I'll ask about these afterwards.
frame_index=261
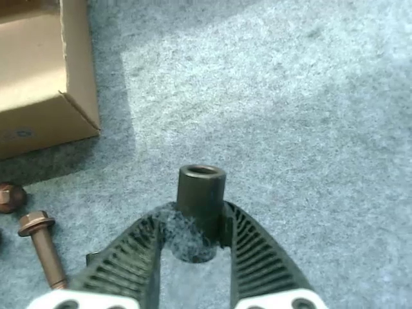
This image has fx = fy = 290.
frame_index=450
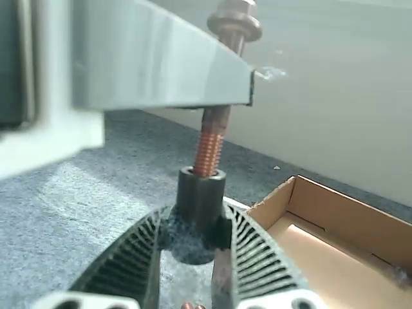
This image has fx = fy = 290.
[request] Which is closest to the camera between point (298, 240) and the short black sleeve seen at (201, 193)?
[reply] short black sleeve seen at (201, 193)
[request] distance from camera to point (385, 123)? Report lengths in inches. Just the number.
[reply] 15.4
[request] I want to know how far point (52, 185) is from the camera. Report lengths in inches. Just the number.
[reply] 14.1
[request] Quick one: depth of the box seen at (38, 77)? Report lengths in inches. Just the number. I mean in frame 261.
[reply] 8.9
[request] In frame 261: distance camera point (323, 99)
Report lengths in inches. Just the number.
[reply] 8.3
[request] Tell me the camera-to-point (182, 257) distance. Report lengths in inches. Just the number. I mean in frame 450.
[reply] 4.2
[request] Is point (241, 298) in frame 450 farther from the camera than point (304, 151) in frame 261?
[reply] No
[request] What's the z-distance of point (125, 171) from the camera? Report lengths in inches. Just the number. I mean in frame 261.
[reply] 7.8
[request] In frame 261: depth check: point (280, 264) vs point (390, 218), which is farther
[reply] point (390, 218)
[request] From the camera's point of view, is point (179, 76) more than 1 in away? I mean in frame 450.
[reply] Yes
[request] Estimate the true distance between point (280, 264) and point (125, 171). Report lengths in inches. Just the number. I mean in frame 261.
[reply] 5.5
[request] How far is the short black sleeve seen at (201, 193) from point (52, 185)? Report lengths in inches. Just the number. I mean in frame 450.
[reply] 12.6
